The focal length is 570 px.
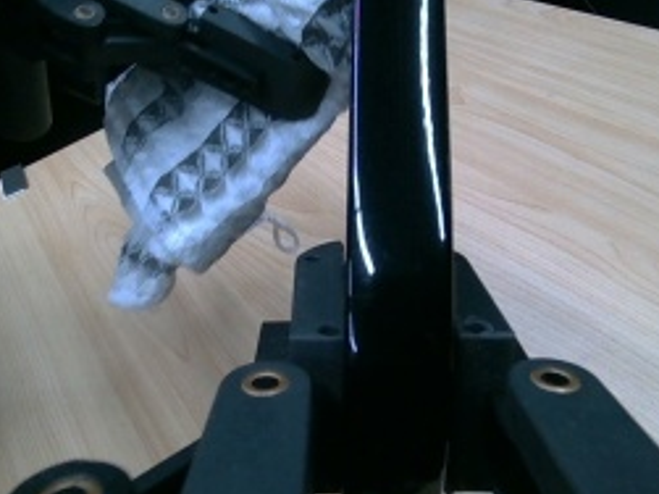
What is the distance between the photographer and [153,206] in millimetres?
180

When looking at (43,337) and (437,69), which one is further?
(43,337)

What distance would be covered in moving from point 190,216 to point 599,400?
0.137 m

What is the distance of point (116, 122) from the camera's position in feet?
0.648

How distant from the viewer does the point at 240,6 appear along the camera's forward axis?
0.528 ft

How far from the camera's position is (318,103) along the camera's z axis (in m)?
0.174

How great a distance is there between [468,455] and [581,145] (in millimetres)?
365

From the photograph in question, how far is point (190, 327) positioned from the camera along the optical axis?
0.344 m

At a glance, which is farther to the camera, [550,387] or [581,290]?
[581,290]

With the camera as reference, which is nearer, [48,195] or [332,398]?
[332,398]

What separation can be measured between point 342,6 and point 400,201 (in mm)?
99

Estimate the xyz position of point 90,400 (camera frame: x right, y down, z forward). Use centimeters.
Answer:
(-13.4, 8.6, 31.8)

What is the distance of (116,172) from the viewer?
196 mm

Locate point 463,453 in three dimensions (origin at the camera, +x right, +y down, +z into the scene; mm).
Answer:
(19, 30, 81)

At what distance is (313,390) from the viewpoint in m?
0.071

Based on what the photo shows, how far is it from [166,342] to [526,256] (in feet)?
0.716

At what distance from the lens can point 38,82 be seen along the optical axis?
0.226 meters

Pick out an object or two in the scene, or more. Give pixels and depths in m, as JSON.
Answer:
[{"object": "cloth", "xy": [195, 153], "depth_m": 0.178}, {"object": "plate", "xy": [400, 103], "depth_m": 0.084}]
